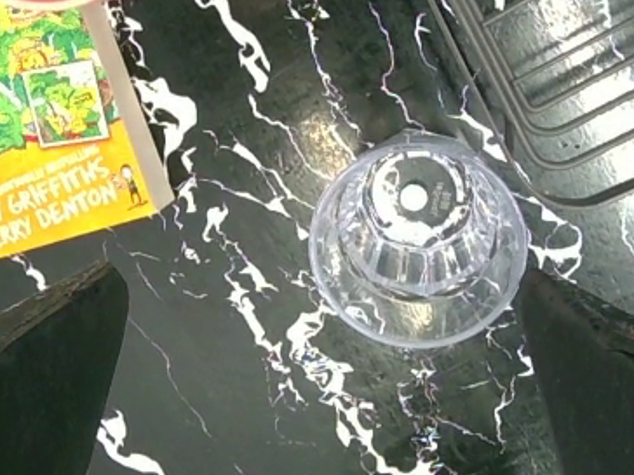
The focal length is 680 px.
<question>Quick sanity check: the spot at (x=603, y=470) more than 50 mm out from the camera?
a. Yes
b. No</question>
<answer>a</answer>
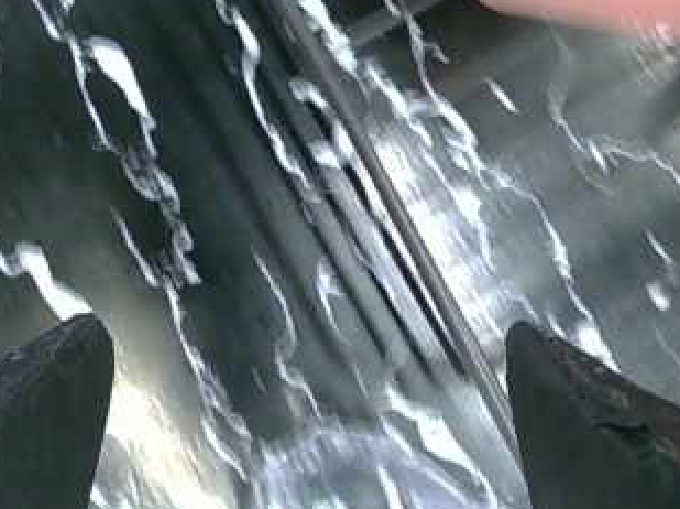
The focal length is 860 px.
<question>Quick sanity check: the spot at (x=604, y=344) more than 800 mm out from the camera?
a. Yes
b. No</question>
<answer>b</answer>
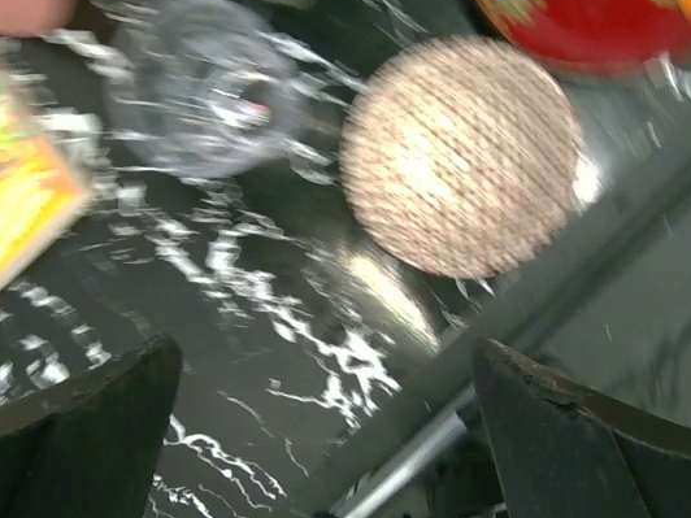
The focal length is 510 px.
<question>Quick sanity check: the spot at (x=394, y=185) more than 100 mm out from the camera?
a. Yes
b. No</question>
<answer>a</answer>
